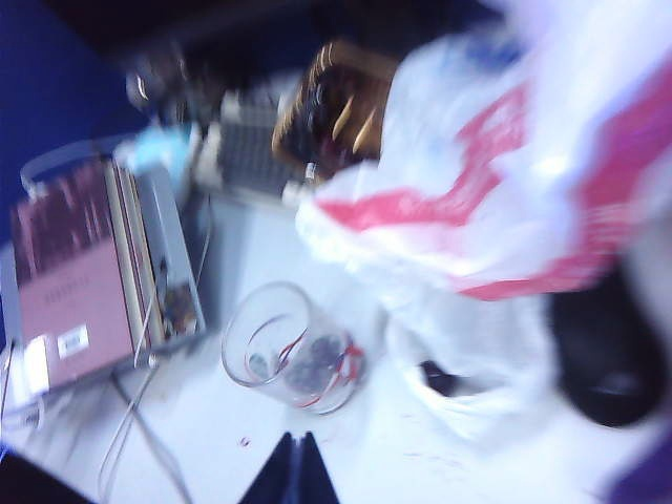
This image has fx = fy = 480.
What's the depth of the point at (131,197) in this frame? 501 mm from the camera.
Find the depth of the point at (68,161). Somewhere near 740 mm.
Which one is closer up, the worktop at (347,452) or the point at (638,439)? The point at (638,439), by the look of it.
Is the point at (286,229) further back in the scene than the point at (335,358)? yes
